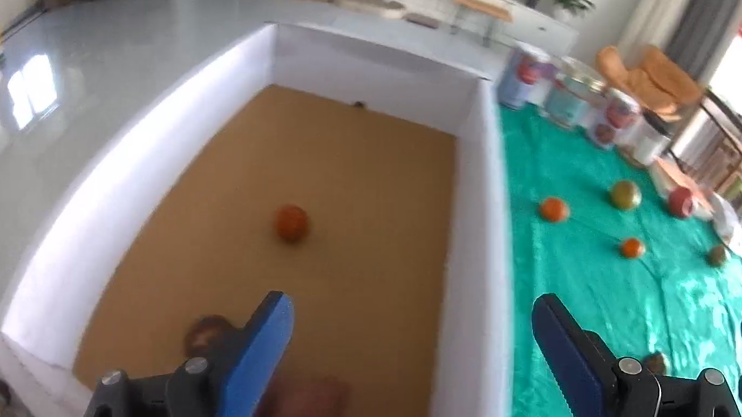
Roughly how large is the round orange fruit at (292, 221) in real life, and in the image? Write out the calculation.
Actual span ~ 3.4 cm
Endpoints: (292, 205), (292, 243)
Span in pixels = 243 - 205 = 38 px
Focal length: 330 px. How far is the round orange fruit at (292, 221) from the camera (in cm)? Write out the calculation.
Distance from the camera = focal length * actual span / span in pixels = 330 * 3.4 / 38 = 29.5 cm
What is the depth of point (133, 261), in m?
0.214
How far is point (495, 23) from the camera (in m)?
2.451
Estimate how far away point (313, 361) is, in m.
0.220
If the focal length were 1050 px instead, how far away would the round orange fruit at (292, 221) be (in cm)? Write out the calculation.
Distance from the camera = focal length * actual span / span in pixels = 1050 * 3.4 / 38 = 93.9 cm
